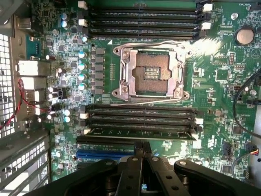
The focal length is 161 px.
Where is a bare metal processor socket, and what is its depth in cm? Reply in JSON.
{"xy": [149, 73], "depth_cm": 21.1}
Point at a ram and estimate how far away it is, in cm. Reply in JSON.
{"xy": [140, 131], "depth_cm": 21.5}
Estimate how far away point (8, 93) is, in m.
0.179
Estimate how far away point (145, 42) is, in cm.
20.6
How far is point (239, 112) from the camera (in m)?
0.213
